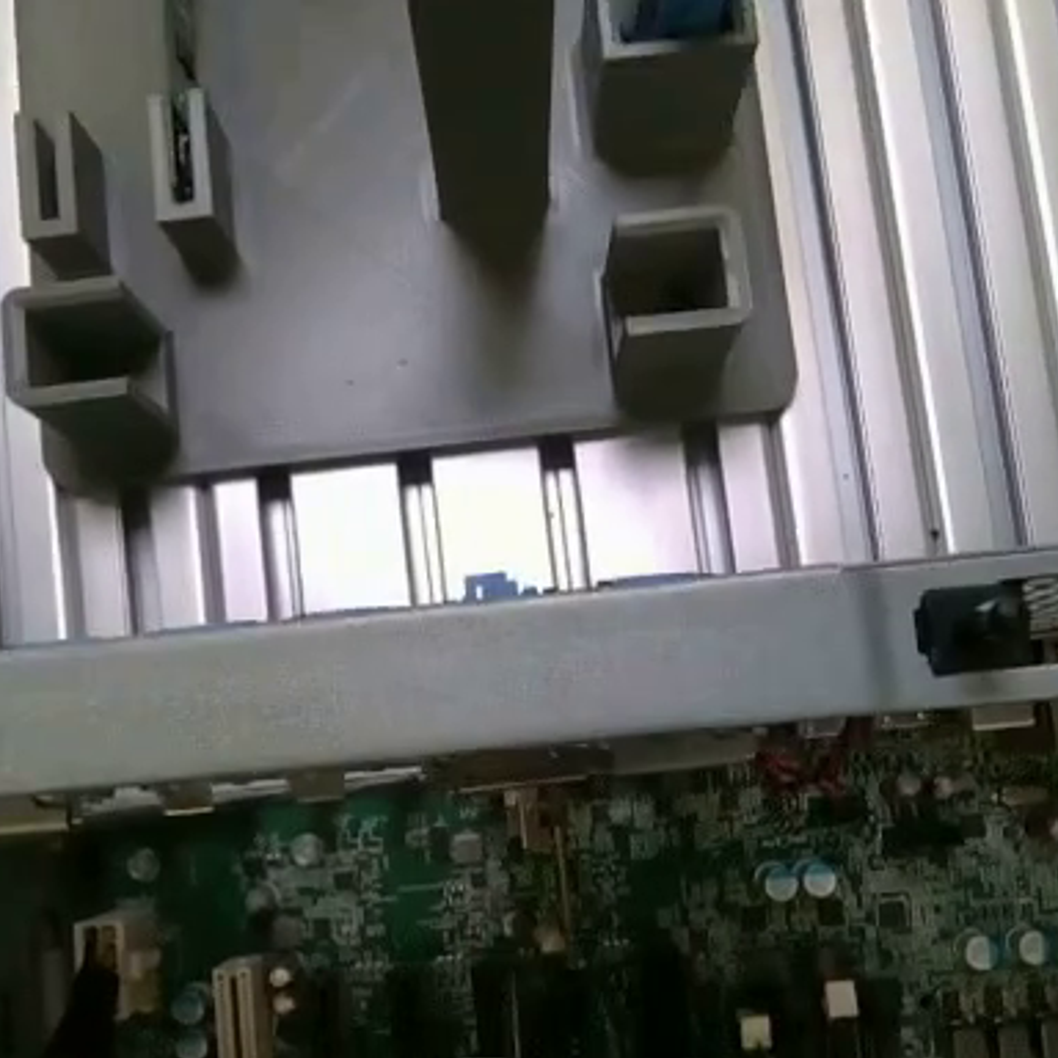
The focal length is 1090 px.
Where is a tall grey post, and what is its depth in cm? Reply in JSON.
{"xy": [480, 48], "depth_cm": 22.4}
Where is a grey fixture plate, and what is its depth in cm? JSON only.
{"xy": [356, 337], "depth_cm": 29.7}
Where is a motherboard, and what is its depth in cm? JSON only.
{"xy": [1037, 929], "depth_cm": 25.8}
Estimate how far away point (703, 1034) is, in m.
0.26
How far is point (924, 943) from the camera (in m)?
0.26
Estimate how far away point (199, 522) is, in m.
0.30
